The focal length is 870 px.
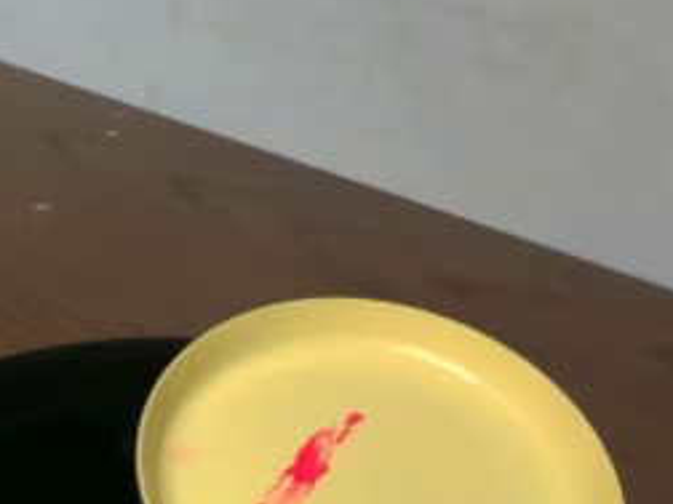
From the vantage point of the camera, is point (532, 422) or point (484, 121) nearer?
point (532, 422)

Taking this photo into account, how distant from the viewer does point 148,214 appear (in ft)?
1.75

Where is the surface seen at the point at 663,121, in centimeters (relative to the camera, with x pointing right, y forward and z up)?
(20.0, 56.1, 8.1)

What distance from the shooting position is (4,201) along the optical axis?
19.98 inches

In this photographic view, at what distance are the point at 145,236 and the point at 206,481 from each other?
21.8cm

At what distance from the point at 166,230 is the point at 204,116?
18.2 centimetres

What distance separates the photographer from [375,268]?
539mm

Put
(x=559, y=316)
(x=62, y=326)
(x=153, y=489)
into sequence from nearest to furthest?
(x=153, y=489) < (x=62, y=326) < (x=559, y=316)

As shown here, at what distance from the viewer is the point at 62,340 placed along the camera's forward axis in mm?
405

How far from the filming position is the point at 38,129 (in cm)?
61.5

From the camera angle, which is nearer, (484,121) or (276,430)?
(276,430)

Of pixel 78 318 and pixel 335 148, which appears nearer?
pixel 78 318

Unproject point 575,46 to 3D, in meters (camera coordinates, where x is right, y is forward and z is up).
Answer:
(0.147, 0.559, 0.128)

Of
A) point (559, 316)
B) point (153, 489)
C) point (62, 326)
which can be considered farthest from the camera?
point (559, 316)

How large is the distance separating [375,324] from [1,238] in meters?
0.22

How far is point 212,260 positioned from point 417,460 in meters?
0.20

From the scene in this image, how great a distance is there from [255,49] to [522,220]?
0.23m

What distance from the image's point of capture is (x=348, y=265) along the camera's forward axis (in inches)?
21.05

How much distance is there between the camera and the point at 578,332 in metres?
0.53

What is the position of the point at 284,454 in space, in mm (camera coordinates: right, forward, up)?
(-21, 343, -81)

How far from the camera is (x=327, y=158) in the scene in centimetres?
65.2

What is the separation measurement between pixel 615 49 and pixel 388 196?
18.0 cm

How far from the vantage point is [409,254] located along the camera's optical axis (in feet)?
1.85
